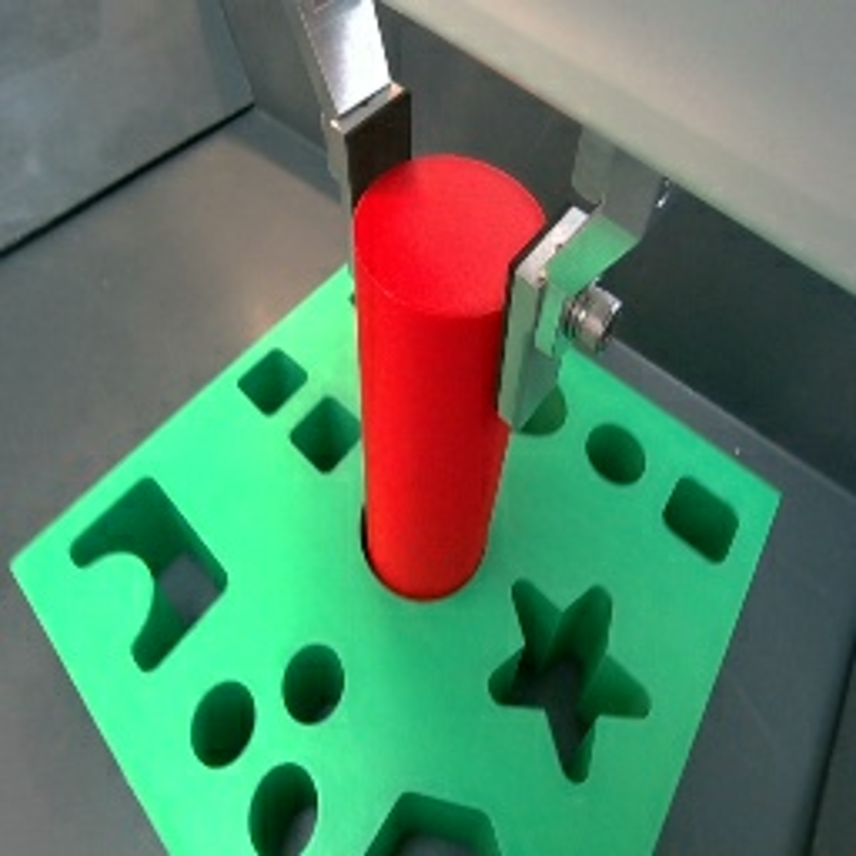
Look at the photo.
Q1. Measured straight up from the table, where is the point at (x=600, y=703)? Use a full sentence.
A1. Relative to the table, the height of the point at (x=600, y=703) is 2.2 cm.

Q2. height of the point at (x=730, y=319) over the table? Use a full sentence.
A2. Measured up from the table, the point at (x=730, y=319) is at 4.4 cm.

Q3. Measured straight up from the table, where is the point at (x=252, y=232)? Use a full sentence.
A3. Measured up from the table, the point at (x=252, y=232) is at 0.0 cm.

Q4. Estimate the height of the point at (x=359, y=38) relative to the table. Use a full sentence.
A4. The point at (x=359, y=38) is 18.2 cm above the table.

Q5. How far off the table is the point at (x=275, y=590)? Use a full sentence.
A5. Measured up from the table, the point at (x=275, y=590) is at 5.0 cm.

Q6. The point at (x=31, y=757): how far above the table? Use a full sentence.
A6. The point at (x=31, y=757) is 0.0 cm above the table.

